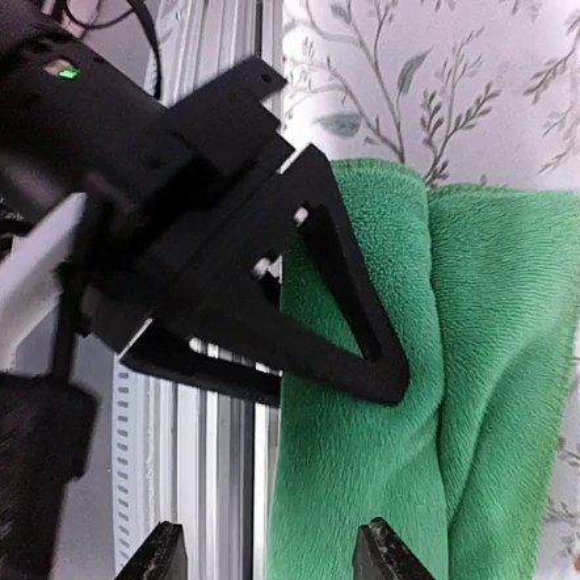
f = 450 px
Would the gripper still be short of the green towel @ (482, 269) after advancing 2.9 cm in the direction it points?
yes
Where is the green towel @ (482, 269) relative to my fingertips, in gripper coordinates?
7.0 cm right, 4.2 cm up, 6.5 cm forward
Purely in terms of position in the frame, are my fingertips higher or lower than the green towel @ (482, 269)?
lower
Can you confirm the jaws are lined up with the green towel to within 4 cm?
no
